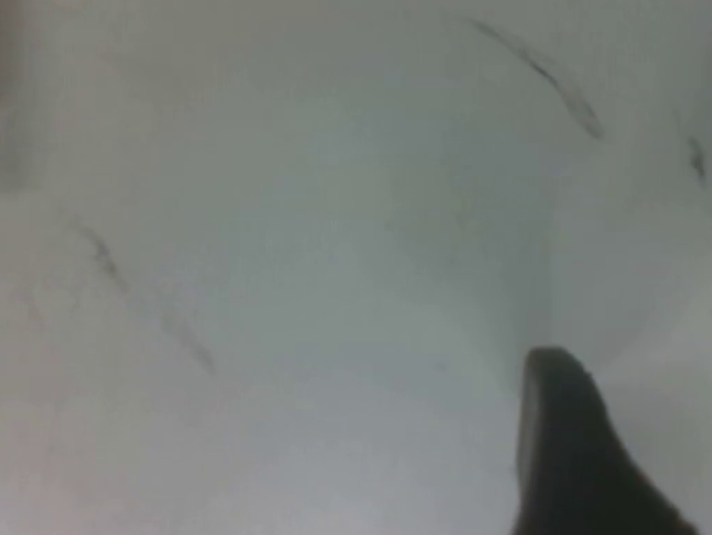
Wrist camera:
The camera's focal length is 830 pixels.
In this image, the depth of pixel column 442, row 36 is roughly 12.7 cm.
As the crow flies, pixel column 442, row 36 to pixel column 666, row 320 is 5.9 cm.
The distance from pixel column 137, row 433 to pixel column 29, row 24 is 6.7 cm.
Looking through the camera, pixel column 694, row 234 is about 13.5 cm away.
From where the picture was taken, pixel column 443, row 362 is about 13.9 cm away.
The estimated depth of pixel column 666, row 320 from the camera is 13.8 cm.
